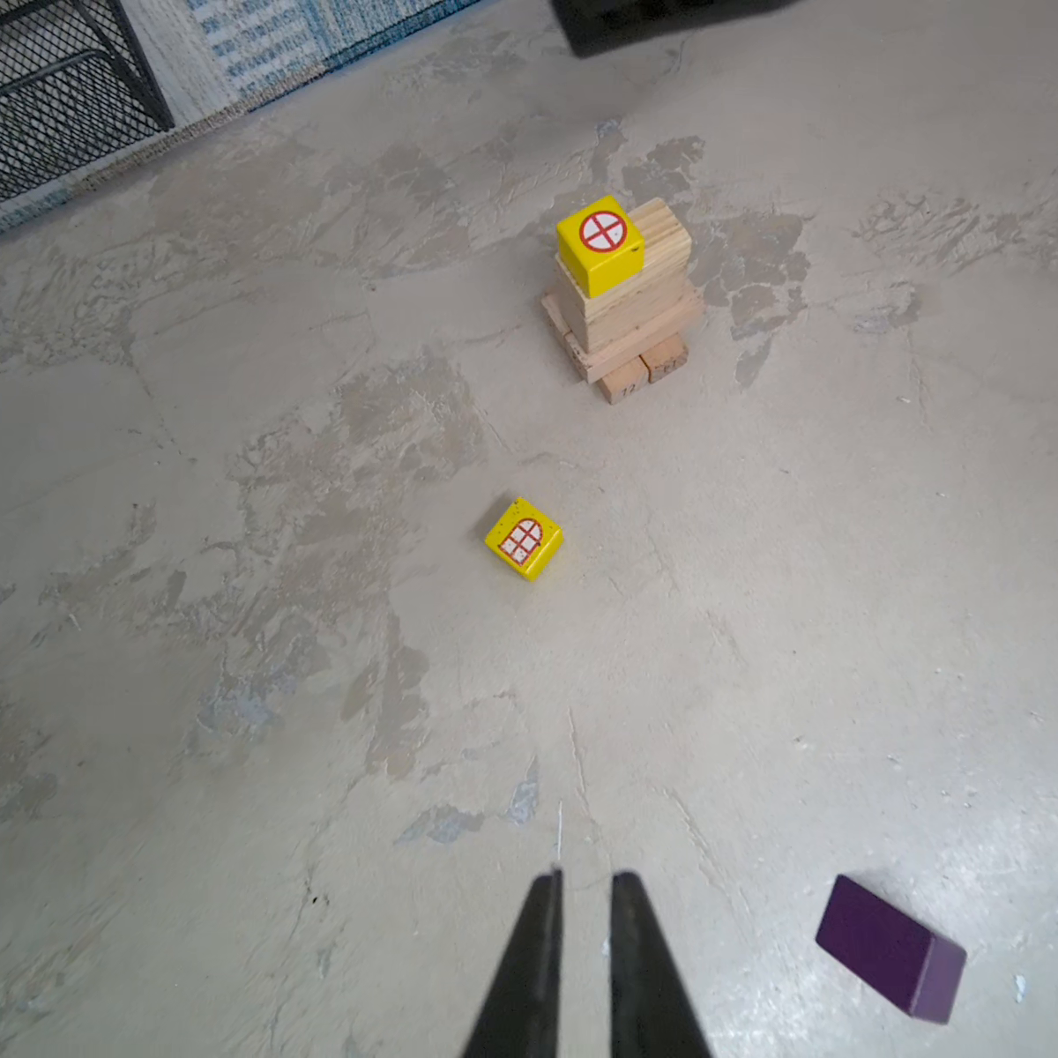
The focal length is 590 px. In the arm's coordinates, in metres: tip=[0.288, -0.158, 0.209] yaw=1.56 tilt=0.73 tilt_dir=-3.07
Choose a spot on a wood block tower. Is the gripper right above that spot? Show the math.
Wood block tower: at (625, 302)
Going straight down, the gripper lands at: (615, 737)
Offset right in the image ≈ 0.010 m
Offset up in the image ≈ 0.192 m
Image right, in the arm's axes = (cos(yaw), sin(yaw)) = (cos(1.56), sin(1.56)) = (0.011, 1.000)
Image up, in the arm's axes = (-sin(yaw), cos(yaw)) = (-1.000, 0.011)
Move = offset right × image right + offset up × image up = 0.010 × (0.011, 1.000) + 0.192 × (-1.000, 0.011) = (-0.192, 0.012) m
New position = tip + move = (0.288, -0.158) + (-0.192, 0.012) = (0.096, -0.146) m
Distance to move = √((-0.192)² + 0.012²) = 0.192 m
Lined up (within 0.02 m)? 0.192 ≥ 0.02, so no
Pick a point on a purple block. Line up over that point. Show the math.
Purple block: at (890, 949)
Going straight down, the gripper lands at: (615, 737)
Offset right in the image ≈ 0.110 m
Offset up in the image ≈ -0.075 m
Image right, in the arm's axes = (cos(yaw), sin(yaw)) = (cos(1.56), sin(1.56)) = (0.011, 1.000)
Image up, in the arm's axes = (-sin(yaw), cos(yaw)) = (-1.000, 0.011)
Move = offset right × image right + offset up × image up = 0.110 × (0.011, 1.000) + (-0.075) × (-1.000, 0.011) = (0.076, 0.109) m
New position = tip + move = (0.288, -0.158) + (0.076, 0.109) = (0.364, -0.049) m
Distance to move = √(0.076² + 0.109²) = 0.133 m
Lined up before moving (within 0.02 m)? 0.133 ≥ 0.02, so no
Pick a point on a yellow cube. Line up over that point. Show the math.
Yellow cube: at (601, 244)
Going straight down, the gripper lands at: (615, 737)
Offset right in the image ≈ 0.000 m
Offset up in the image ≈ 0.195 m
Image right, in the arm's axes = (cos(yaw), sin(yaw)) = (cos(1.56), sin(1.56)) = (0.011, 1.000)
Image up, in the arm's axes = (-sin(yaw), cos(yaw)) = (-1.000, 0.011)
Move = offset right × image right + offset up × image up = 0.000 × (0.011, 1.000) + 0.195 × (-1.000, 0.011) = (-0.195, 0.002) m
New position = tip + move = (0.288, -0.158) + (-0.195, 0.002) = (0.093, -0.156) m
Distance to move = √((-0.195)² + 0.002²) = 0.195 m
Lined up before moving (within 0.02 m)? 0.195 ≥ 0.02, so no
